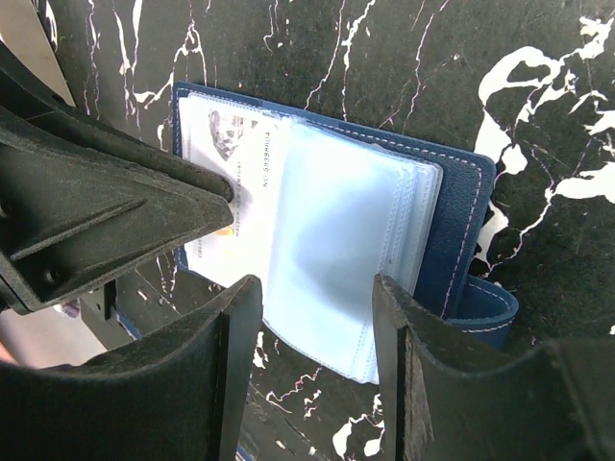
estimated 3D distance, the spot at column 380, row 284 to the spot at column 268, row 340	11.7cm.
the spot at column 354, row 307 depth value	16.0cm.
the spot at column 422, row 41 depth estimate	13.0cm.
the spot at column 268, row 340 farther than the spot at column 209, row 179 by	3.2cm.
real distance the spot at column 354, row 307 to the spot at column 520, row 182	7.4cm.
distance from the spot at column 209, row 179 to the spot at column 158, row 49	8.0cm.
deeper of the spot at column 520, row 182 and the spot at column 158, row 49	The spot at column 158, row 49.
